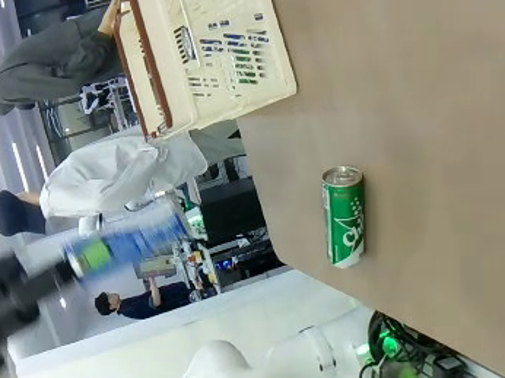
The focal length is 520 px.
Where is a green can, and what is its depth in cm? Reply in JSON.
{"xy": [345, 216], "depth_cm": 66.9}
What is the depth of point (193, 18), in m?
0.702
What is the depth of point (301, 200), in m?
0.921
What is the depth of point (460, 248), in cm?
50.5
